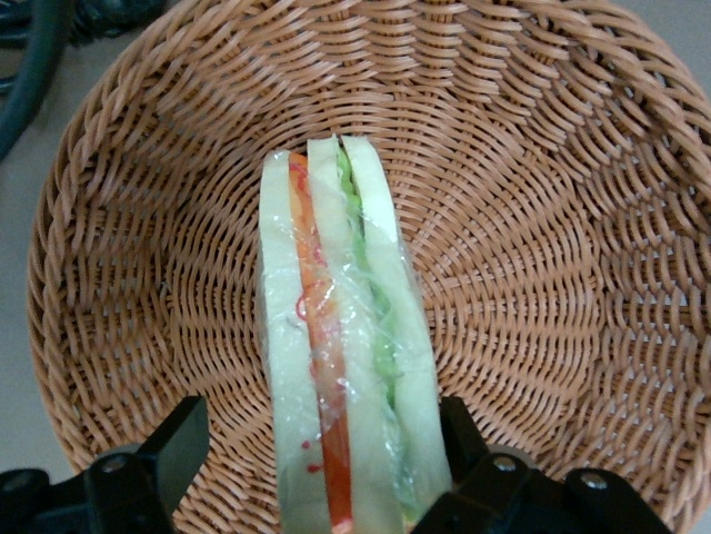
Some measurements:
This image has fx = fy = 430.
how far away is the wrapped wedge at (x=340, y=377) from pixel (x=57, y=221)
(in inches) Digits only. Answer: 5.4
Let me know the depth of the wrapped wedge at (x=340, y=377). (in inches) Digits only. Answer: 4.8
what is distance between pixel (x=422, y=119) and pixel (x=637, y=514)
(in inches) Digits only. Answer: 6.4
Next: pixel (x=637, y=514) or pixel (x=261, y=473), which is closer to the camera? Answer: pixel (x=637, y=514)
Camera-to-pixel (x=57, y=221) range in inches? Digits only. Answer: 6.8
